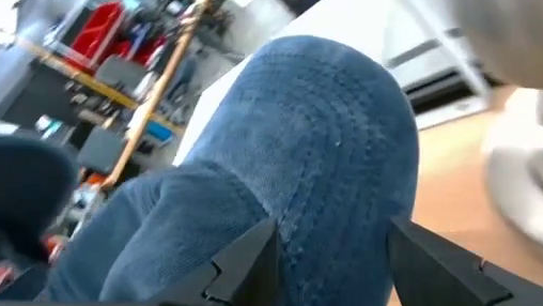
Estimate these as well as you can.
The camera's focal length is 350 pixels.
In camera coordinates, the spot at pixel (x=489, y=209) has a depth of 0.21 metres.
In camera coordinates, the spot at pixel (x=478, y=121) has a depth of 0.24 metres.
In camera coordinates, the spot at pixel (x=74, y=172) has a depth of 0.23 metres.
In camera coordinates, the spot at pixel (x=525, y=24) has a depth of 0.09 metres.
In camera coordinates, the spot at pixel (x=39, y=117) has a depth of 3.56 metres.
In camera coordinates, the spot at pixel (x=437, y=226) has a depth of 0.23 metres.
